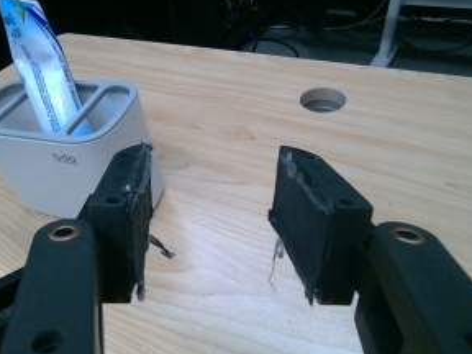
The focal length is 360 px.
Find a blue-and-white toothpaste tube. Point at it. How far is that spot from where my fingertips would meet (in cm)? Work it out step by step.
Where the fingertips would meet: pixel (212, 182), depth ≈ 11.2 cm
Blue-and-white toothpaste tube: pixel (33, 45), depth ≈ 28.1 cm
Ahead = object depth - fingertip depth = 28.1 - 11.2 = 16.9 cm
Right of the fingertips ≈ -12.8 cm
Down from the fingertips ≈ -9.9 cm
Straight-line distance = √(ahead² + right² + down²) = √(16.9² + (-12.8)² + (-9.9)²) = 23.4 cm
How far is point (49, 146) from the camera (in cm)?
25.5
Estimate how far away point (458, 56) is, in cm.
150.6
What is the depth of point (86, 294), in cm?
5.4
